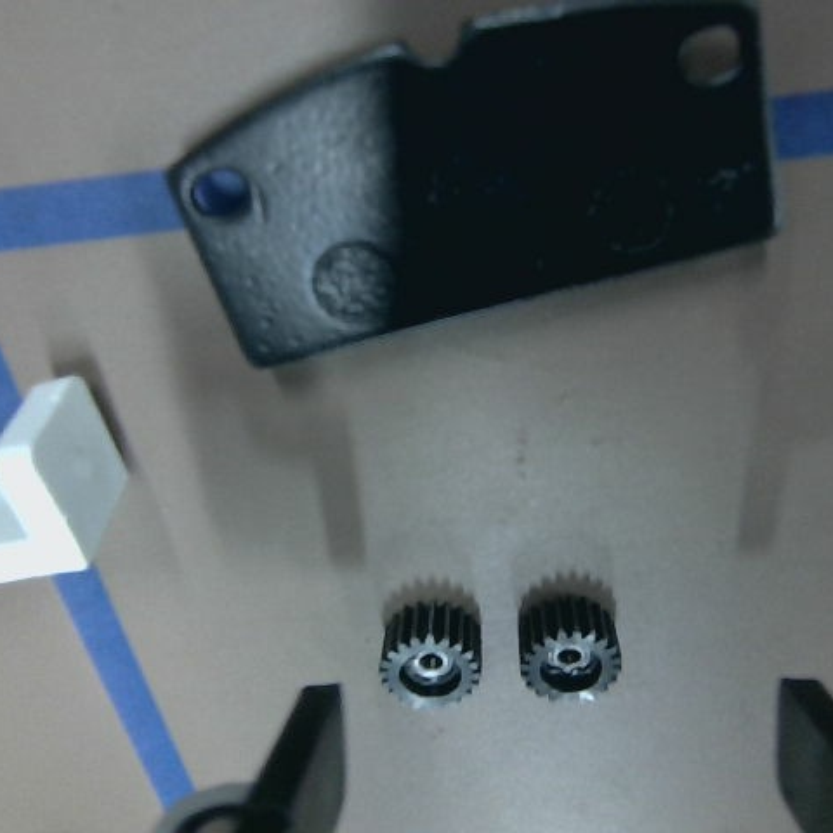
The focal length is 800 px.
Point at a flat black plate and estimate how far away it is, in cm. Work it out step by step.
Pixel: (490, 174)
Endpoints: (193, 240), (763, 94)
Size in the image = √((763 - 193)² + (240 - 94)²) = 588 px
True size ≈ 8.8 cm
Distance from the camera = focal length · true size / size in the image = 800 · 8.8 / 588 = 12.0 cm
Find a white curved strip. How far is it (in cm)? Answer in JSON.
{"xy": [39, 504], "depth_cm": 12.8}
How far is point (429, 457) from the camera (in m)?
0.155
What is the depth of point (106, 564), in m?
0.166
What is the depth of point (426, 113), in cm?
11.7
